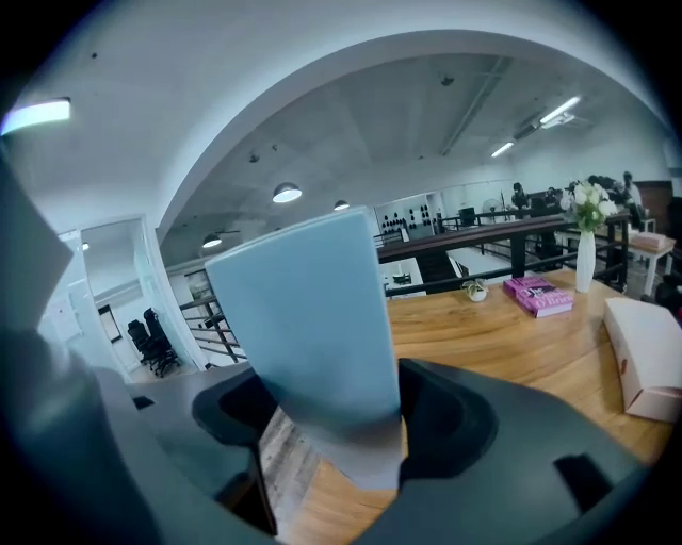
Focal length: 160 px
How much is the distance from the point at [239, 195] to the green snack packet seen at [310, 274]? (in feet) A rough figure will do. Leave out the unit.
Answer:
Not in this picture
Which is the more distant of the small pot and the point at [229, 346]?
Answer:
point at [229, 346]
